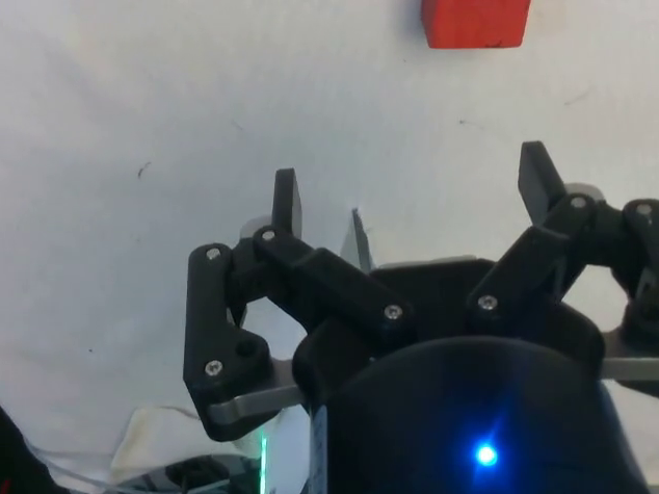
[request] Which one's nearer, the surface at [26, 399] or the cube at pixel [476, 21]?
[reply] the cube at pixel [476, 21]
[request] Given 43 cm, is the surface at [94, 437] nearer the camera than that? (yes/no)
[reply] no
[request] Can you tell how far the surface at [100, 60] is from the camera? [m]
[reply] 0.403 m
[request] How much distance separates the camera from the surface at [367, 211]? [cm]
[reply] 47.8 cm
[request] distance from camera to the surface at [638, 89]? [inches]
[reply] 16.4 in
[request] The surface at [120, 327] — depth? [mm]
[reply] 562 mm
